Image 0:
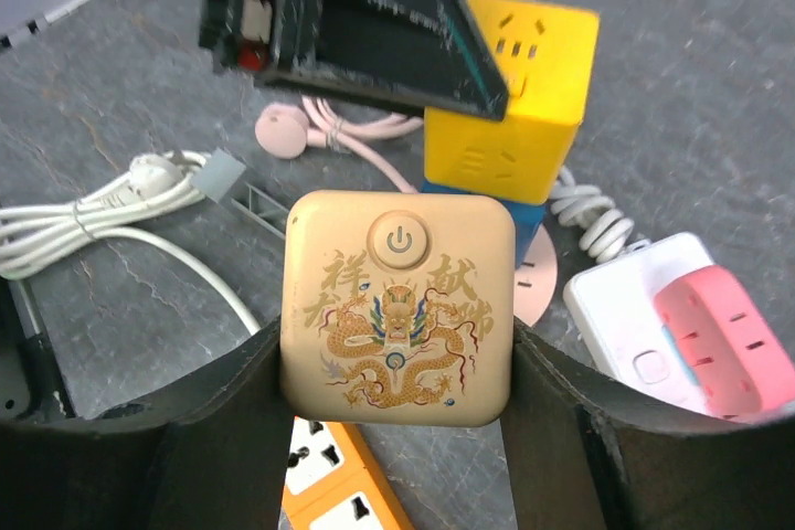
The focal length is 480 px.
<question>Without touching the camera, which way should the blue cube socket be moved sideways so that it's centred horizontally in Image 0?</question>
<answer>Left.</answer>
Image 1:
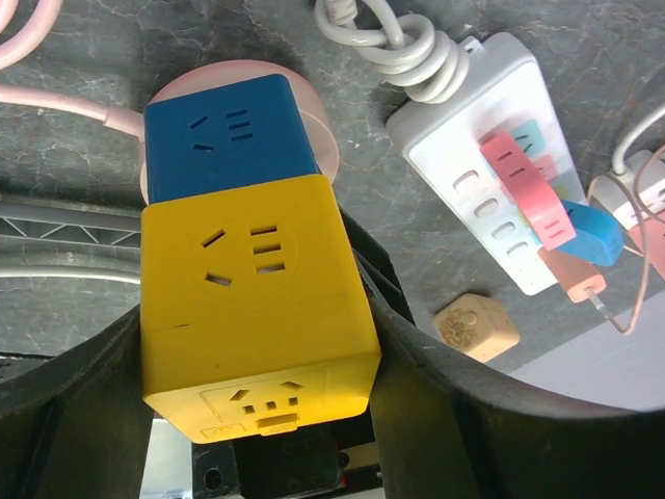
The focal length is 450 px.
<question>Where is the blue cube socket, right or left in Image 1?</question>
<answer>Left.</answer>
